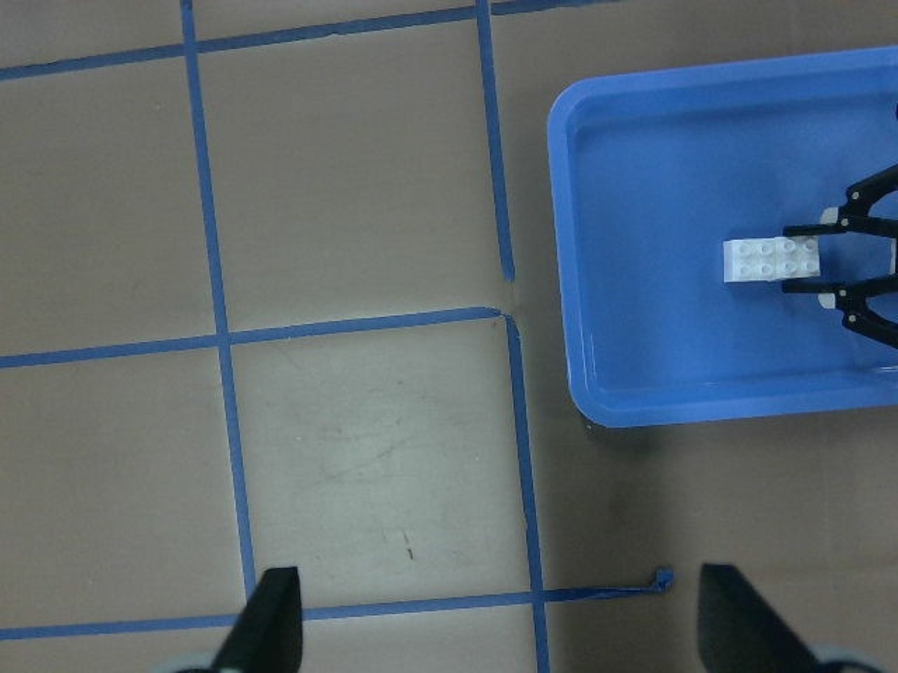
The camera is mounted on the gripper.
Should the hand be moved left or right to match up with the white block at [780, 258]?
With the gripper as reference, the white block at [780, 258] sits to the right.
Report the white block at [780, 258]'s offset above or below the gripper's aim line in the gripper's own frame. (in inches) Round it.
Viewed through the wrist-mounted camera, the white block at [780, 258] is displaced vertically from the gripper's boresight by 3 inches up.
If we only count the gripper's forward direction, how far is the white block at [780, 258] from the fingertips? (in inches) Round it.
Measured along the approach axis, the fingertips are short of the white block at [780, 258] by 14 inches.
